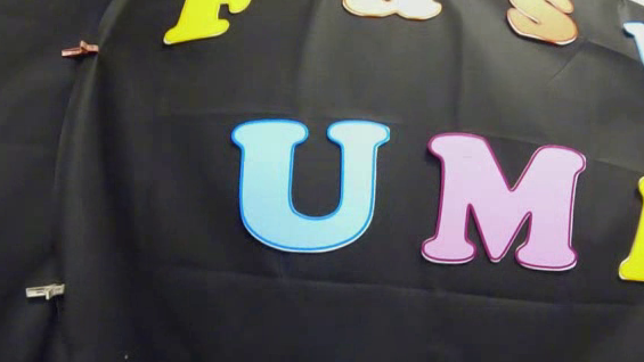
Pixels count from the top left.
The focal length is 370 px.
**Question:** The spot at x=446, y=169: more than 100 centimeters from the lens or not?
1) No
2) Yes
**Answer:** 1

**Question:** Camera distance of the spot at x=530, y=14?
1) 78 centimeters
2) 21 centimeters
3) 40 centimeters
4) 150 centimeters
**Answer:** 1

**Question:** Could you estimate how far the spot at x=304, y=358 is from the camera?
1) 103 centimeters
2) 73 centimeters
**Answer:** 2

